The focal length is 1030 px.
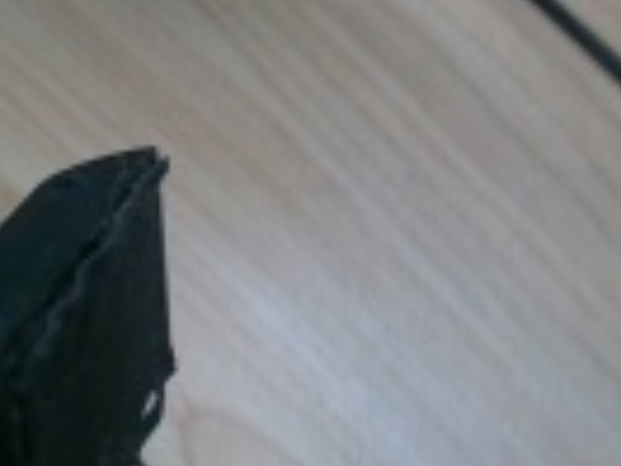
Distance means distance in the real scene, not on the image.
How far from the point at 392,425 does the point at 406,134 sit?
5.8cm

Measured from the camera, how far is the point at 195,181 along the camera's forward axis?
0.645 ft

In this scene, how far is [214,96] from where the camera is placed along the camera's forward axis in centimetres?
20.5

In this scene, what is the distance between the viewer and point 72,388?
78 millimetres

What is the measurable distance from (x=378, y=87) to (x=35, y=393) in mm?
144

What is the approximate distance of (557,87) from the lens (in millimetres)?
203

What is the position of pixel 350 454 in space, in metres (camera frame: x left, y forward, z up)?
(-0.007, 0.172, -0.036)

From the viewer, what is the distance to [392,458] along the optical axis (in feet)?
0.562

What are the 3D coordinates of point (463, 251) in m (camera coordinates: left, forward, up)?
(-0.028, 0.187, -0.003)

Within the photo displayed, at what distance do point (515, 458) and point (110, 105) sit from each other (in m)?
0.103

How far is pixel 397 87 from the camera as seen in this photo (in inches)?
8.05

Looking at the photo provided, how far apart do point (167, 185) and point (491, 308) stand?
0.213 feet

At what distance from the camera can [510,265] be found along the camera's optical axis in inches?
7.31

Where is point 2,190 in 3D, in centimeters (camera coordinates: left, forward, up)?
(5.7, 19.7, 0.8)

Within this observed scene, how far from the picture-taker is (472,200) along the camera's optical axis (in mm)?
192

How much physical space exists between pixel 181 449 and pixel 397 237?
0.053 meters

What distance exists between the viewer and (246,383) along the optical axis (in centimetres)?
17.8

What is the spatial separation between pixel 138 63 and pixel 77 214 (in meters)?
0.127
